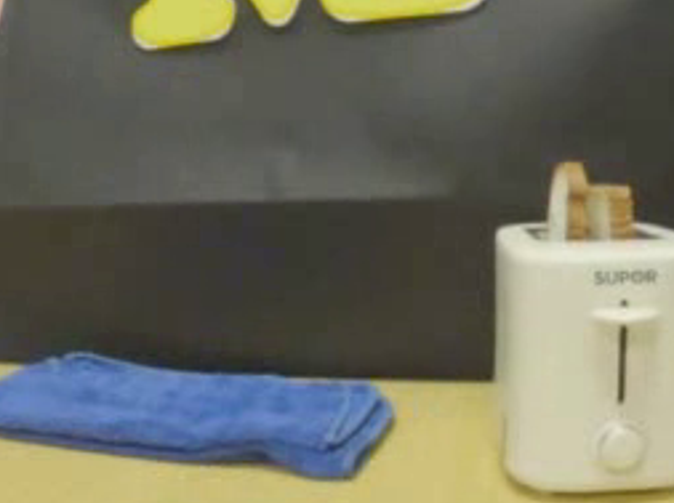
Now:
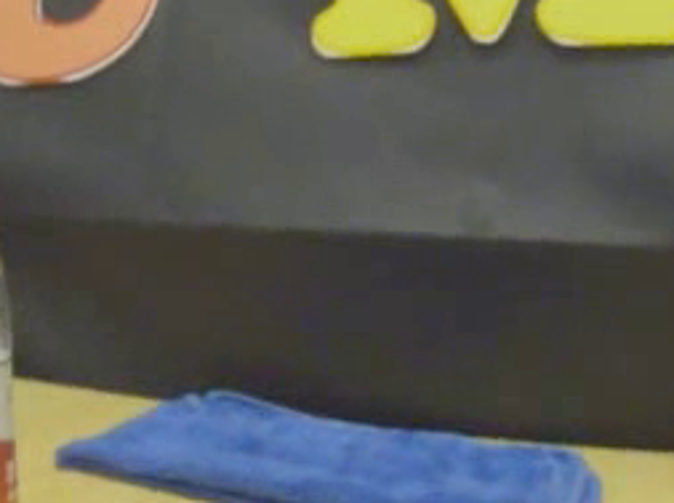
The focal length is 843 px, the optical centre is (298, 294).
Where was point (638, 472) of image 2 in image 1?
[429, 401]
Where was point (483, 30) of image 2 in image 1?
[275, 14]
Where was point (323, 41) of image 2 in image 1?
[141, 34]
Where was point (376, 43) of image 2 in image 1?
[186, 33]
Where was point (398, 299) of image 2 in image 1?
[218, 262]
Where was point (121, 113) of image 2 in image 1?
out of view
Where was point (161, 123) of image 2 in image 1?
[9, 120]
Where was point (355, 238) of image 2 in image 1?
[177, 210]
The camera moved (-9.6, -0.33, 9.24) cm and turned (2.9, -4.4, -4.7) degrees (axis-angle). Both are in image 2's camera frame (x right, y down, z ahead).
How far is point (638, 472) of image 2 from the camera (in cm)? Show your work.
Match in image 1: (429, 401)
Lens distortion: too large to triangulate
Depth ≈ 58.5 cm
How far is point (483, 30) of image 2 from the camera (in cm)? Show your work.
Match in image 1: (275, 14)
Lens distortion: too large to triangulate
Depth ≈ 65.9 cm
